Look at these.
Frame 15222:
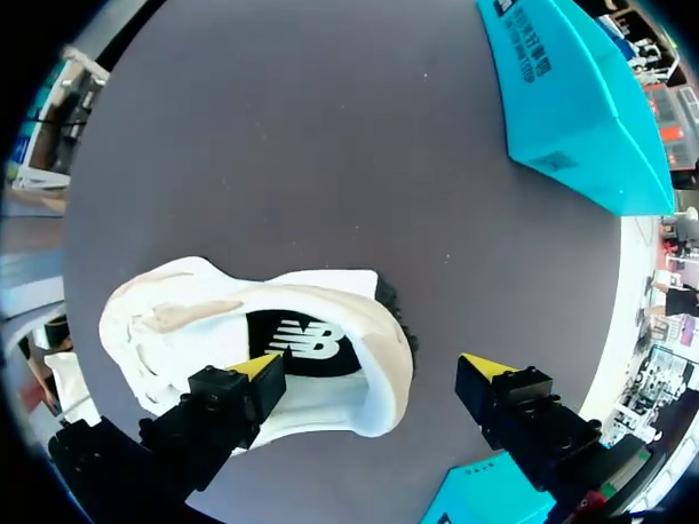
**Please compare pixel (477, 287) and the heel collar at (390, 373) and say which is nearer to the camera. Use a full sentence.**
Of pixel (477, 287) and the heel collar at (390, 373), the shallower in depth is the heel collar at (390, 373).

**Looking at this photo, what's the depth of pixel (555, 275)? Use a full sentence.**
In this image, the depth of pixel (555, 275) is roughly 21.2 cm.

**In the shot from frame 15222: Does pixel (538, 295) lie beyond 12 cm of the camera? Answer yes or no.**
Yes.

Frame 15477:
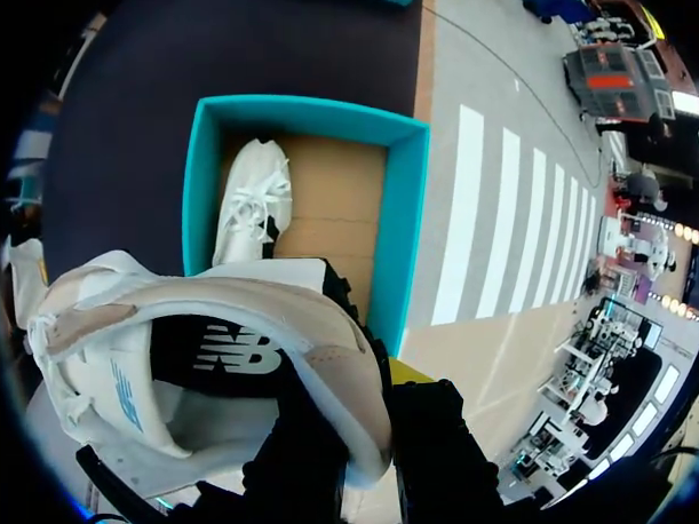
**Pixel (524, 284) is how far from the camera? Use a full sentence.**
The z-distance from the camera to pixel (524, 284) is 173.9 cm.

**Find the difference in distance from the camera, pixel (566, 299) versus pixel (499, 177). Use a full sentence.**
Along the optical axis, pixel (566, 299) is offset behind pixel (499, 177) by 75.0 cm.

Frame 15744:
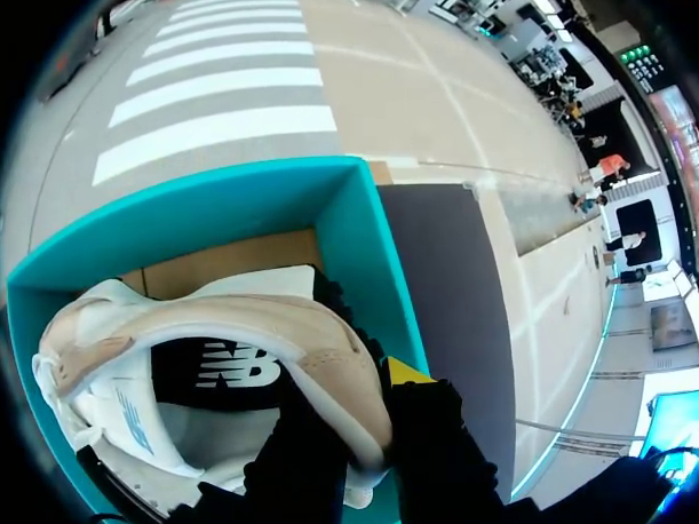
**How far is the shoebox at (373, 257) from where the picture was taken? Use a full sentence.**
The distance between the lens and the shoebox at (373, 257) is 16.2 cm.

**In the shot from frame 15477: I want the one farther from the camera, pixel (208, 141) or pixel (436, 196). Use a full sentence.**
Seen from the camera, of pixel (208, 141) and pixel (436, 196) the further one is pixel (436, 196).

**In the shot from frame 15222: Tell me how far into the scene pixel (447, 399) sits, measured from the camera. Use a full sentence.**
The distance between the lens and pixel (447, 399) is 21.2 cm.

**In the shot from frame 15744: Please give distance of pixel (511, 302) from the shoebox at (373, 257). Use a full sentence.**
The direct distance between pixel (511, 302) and the shoebox at (373, 257) works out to 188.4 cm.

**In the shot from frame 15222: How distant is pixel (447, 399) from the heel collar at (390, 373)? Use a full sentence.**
A string stretched from the heel collar at (390, 373) to pixel (447, 399) would measure 18.1 cm.

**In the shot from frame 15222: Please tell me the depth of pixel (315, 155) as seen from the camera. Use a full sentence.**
Pixel (315, 155) sits 19.0 cm from the camera.

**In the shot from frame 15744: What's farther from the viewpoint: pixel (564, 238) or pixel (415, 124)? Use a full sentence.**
Checking pixel (564, 238) against pixel (415, 124), the farther from the camera turns out to be pixel (564, 238).

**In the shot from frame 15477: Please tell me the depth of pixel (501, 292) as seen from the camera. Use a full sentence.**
From the lens, pixel (501, 292) is about 166.2 cm away.

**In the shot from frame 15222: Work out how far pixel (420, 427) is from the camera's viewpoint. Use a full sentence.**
Seen from the camera, pixel (420, 427) lies at a depth of 21.3 cm.

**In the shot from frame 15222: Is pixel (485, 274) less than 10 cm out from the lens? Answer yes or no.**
No.

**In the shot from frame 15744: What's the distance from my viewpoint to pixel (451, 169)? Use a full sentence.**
In camera coordinates, pixel (451, 169) has a depth of 153.3 cm.

